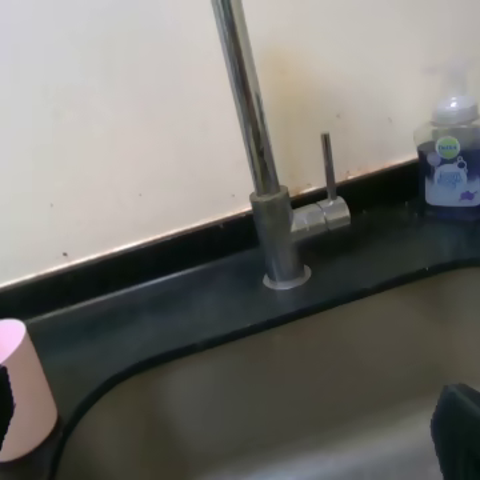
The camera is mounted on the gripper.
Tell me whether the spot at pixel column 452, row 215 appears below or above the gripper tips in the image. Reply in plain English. The spot at pixel column 452, row 215 appears above the gripper tips in the image.
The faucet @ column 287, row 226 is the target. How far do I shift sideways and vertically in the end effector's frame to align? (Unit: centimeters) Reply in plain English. The sideways and vertical offset from the gripper's axis to the faucet @ column 287, row 226 is 5.4 cm to the right and 10.0 cm down.
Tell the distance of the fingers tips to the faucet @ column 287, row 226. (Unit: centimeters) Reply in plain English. Roughly 30.8 cm.
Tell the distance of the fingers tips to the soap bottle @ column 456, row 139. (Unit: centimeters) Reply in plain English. Roughly 43.4 cm.
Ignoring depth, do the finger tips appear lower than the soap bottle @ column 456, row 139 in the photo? Yes.
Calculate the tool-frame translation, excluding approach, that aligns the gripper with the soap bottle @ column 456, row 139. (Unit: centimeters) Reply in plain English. Move 23.0 cm to the right and 4.1 cm down.
